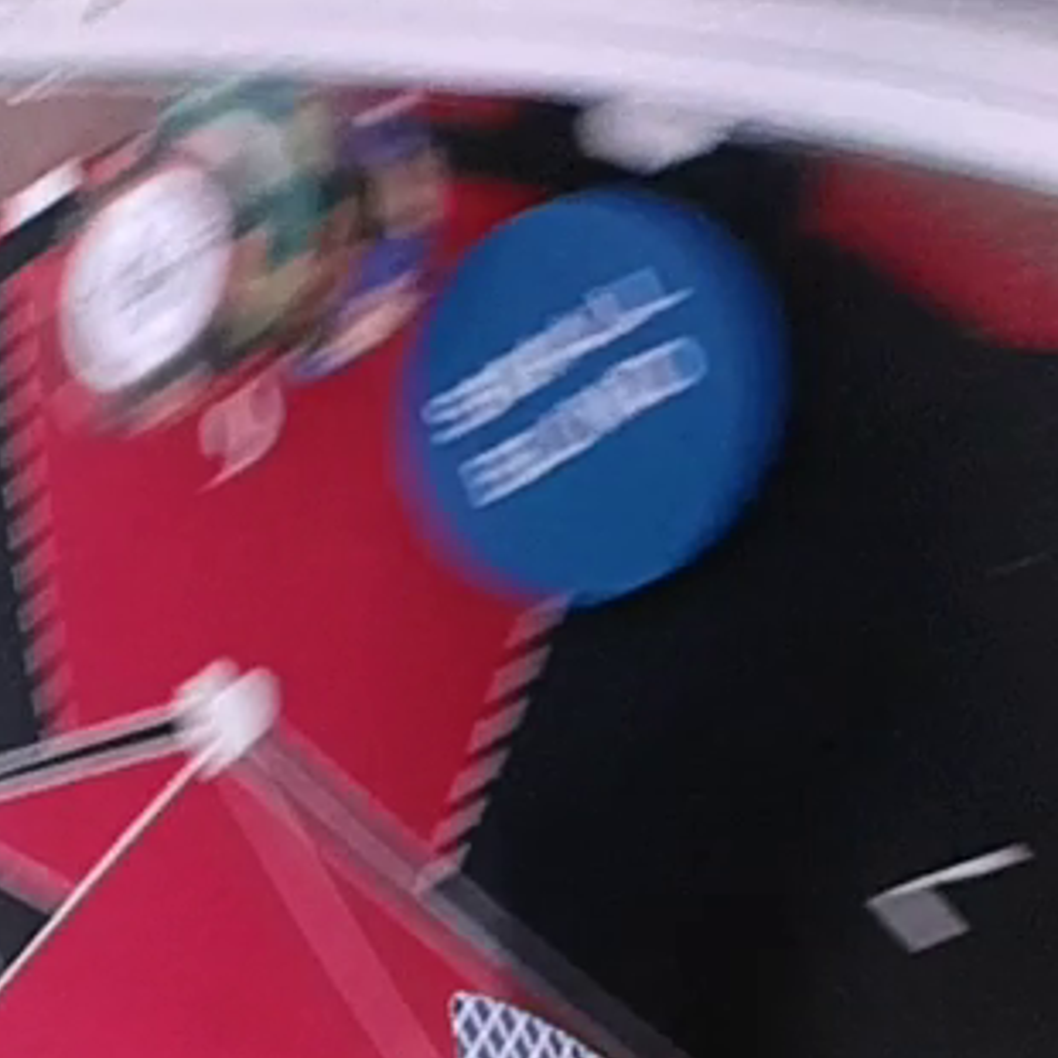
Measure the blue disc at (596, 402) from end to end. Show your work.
Real size ~ 4.7 cm
Edges: (544, 593), (652, 198)
Size in the image = sqrt((652 - 544)**2 + (593 - 198)**2) = 409 px
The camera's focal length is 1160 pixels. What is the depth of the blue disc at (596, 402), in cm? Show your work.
Distance = focal length * real size / size in the image = 1160 * 4.7 / 409 = 13.3 cm
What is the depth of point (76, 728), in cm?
17.9
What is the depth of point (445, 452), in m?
0.14
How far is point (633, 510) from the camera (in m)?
0.13
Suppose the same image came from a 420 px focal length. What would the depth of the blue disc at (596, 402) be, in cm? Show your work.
Distance = focal length * real size / size in the image = 420 * 4.7 / 409 = 4.8 cm
